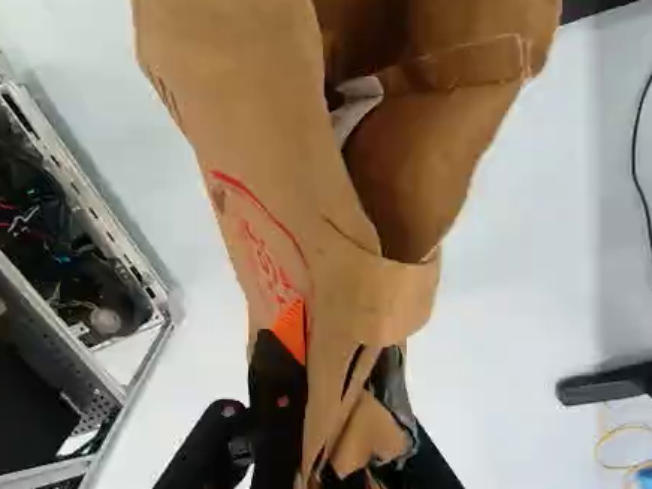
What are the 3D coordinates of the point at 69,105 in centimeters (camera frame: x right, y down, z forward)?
(-45.7, -24.7, 61.9)

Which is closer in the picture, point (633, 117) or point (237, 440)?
point (237, 440)

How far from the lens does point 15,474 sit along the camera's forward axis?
0.321m

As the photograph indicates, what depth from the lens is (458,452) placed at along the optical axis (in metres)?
1.011

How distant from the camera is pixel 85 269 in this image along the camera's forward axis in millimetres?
612

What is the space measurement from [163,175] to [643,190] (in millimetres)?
935

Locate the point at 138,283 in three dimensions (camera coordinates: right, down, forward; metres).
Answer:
(-0.362, 0.077, 0.667)

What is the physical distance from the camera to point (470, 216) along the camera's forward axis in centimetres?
73.5

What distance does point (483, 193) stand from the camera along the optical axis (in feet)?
2.344

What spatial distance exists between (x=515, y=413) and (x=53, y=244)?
3.732 feet

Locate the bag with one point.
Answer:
(226, 53)

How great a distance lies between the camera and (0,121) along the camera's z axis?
53.3 centimetres

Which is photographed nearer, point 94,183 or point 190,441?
point 190,441

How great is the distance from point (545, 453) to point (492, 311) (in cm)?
55.6

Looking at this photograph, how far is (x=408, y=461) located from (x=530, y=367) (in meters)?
0.958

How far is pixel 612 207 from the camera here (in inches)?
29.00

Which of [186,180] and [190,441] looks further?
[186,180]

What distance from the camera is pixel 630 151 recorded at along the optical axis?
696mm
